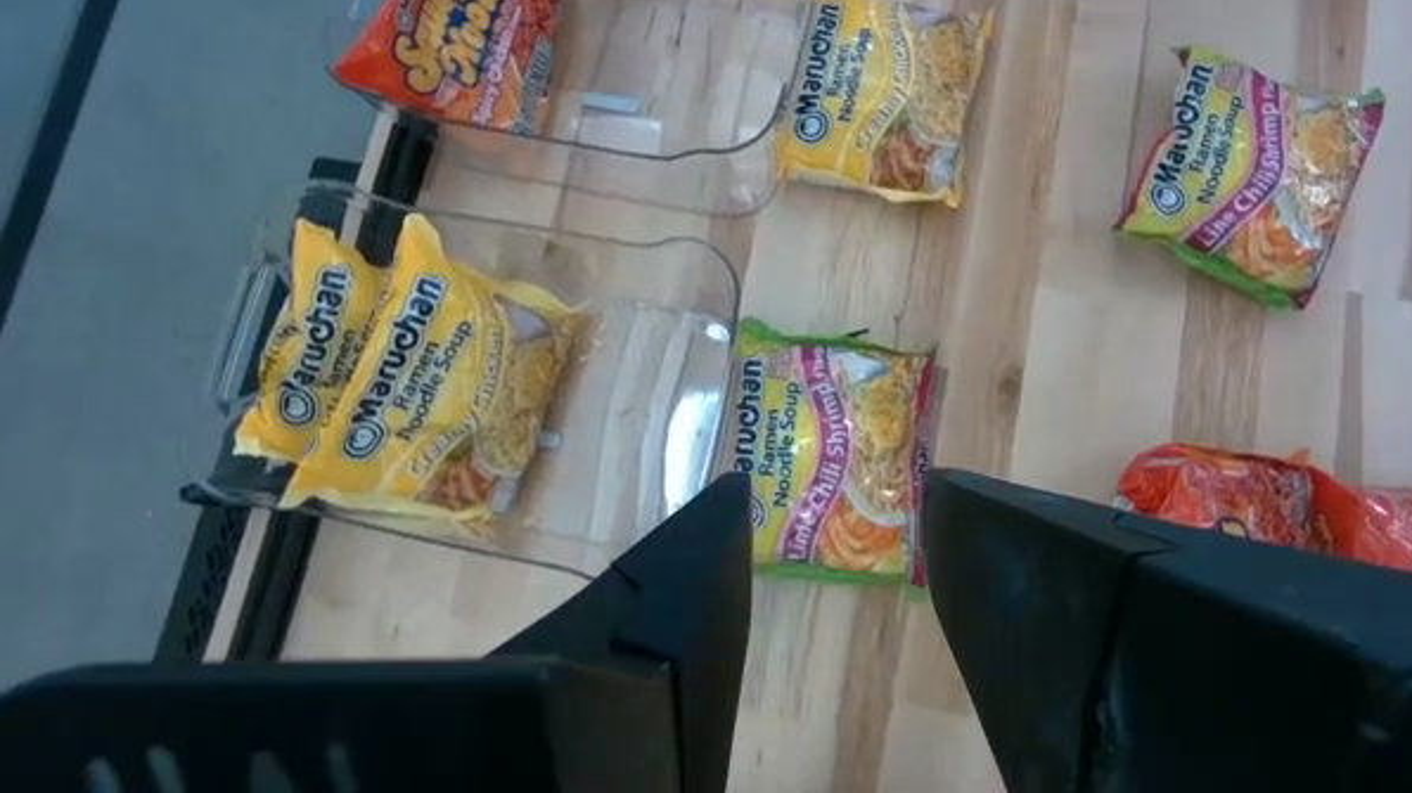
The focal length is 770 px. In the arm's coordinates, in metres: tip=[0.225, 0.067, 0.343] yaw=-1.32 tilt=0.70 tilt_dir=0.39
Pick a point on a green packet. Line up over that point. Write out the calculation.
Green packet: at (830, 391)
Going straight down, the gripper lands at: (856, 611)
Error right in the image ~ -0.009 m
Error up in the image ~ 0.115 m
Image right, in the arm's axes = (cos(yaw), sin(yaw)) = (cos(-1.32), sin(-1.32)) = (0.248, -0.969)
Image up, in the arm's axes = (-sin(yaw), cos(yaw)) = (0.969, 0.248)
Move = error right * image right + error up * image up = -0.009 * (0.248, -0.969) + 0.115 * (0.969, 0.248) = (0.109, 0.037) m
Goal = tip + move = (0.225, 0.067) + (0.109, 0.037) = (0.334, 0.104) m
Length of the move = sqrt(0.109**2 + 0.037**2) = 0.115 m
Lined up already (within 0.02 m)? 0.115 >= 0.02, so no
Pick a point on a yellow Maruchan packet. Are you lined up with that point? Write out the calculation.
Yellow Maruchan packet: at (891, 55)
Going straight down, the gripper lands at: (856, 611)
Error right in the image ~ 0.036 m
Error up in the image ~ 0.316 m
Image right, in the arm's axes = (cos(yaw), sin(yaw)) = (cos(-1.32), sin(-1.32)) = (0.248, -0.969)
Image up, in the arm's axes = (-sin(yaw), cos(yaw)) = (0.969, 0.248)
Move = error right * image right + error up * image up = 0.036 * (0.248, -0.969) + 0.316 * (0.969, 0.248) = (0.315, 0.043) m
Goal = tip + move = (0.225, 0.067) + (0.315, 0.043) = (0.540, 0.110) m
Length of the move = sqrt(0.315**2 + 0.043**2) = 0.318 m
Lined up (within 0.02 m)? 0.318 >= 0.02, so no
